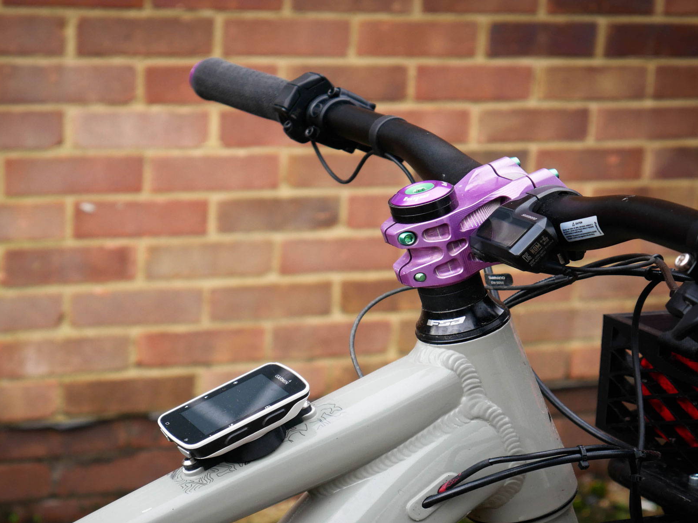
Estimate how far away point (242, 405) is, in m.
0.733
